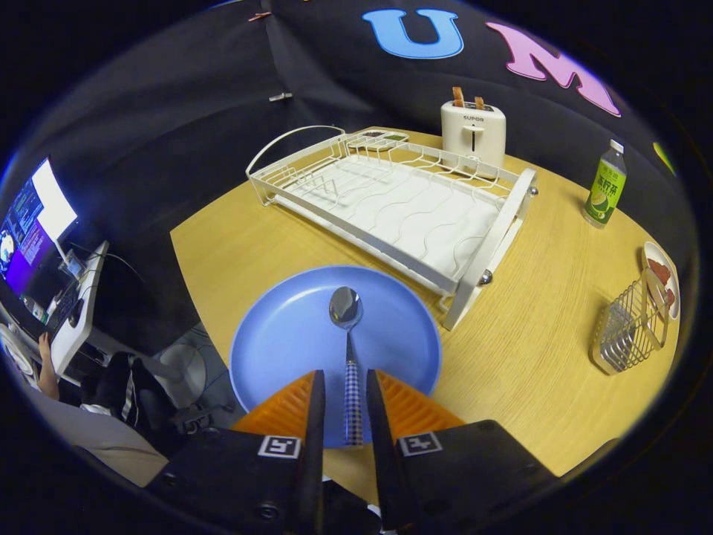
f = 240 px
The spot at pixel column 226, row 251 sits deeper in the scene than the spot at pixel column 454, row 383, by 0.19 meters.
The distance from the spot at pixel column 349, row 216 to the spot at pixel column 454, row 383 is 0.29 meters.
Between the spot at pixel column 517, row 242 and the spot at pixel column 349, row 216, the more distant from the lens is the spot at pixel column 349, row 216.
